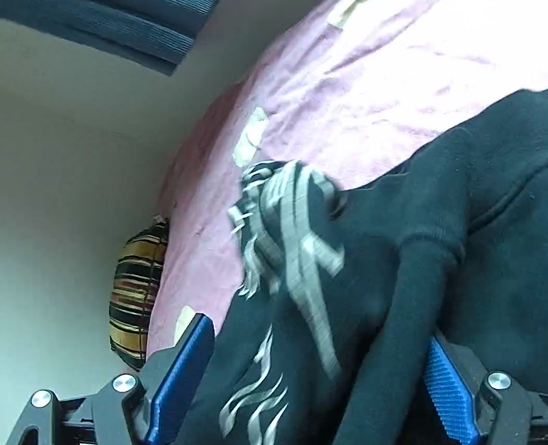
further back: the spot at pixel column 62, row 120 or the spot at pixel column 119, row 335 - the spot at pixel column 62, row 120
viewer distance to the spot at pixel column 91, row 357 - 0.89 meters
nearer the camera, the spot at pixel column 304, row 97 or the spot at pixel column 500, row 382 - the spot at pixel column 500, row 382
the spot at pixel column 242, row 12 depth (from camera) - 0.61 meters
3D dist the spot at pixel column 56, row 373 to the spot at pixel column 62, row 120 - 0.91 meters
